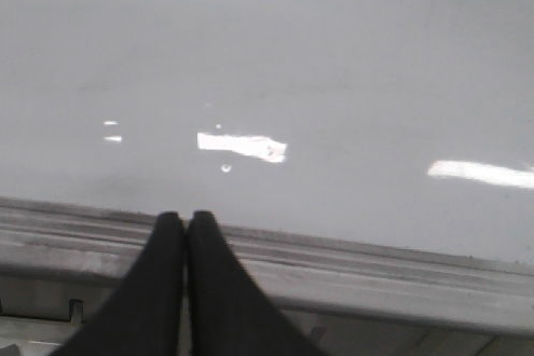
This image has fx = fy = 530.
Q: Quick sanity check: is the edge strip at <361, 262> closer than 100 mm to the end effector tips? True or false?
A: True.
